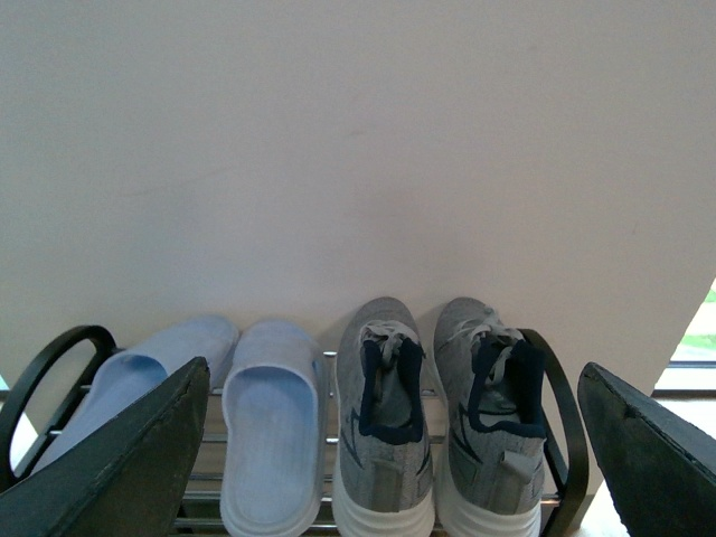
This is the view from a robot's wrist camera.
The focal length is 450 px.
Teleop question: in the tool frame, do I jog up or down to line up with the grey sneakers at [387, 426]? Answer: down
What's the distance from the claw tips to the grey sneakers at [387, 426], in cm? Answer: 24.1 centimeters
